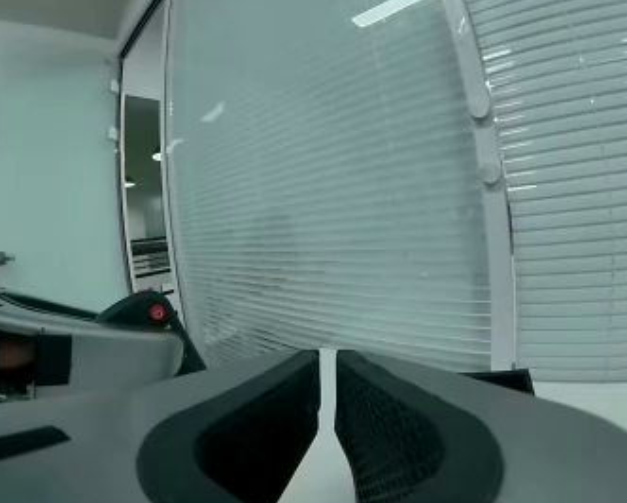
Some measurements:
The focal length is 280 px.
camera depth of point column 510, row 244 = 370 millimetres
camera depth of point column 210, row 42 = 797 millimetres
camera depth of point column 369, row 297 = 578 millimetres
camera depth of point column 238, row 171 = 778 millimetres
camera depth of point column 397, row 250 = 519 millimetres
